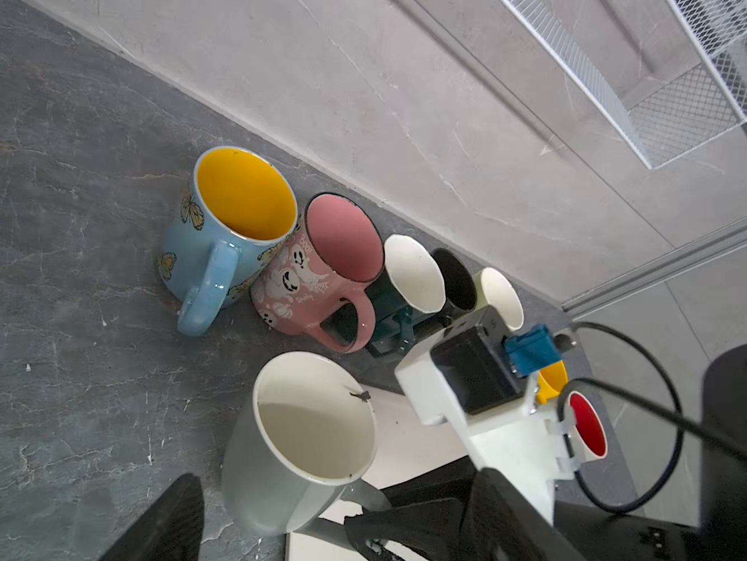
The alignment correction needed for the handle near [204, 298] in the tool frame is 8.9 centimetres left and 3.5 centimetres down.
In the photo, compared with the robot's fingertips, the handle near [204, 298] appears higher.
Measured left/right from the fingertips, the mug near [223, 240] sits 7.9 centimetres left.
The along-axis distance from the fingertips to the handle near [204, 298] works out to 16.2 centimetres.
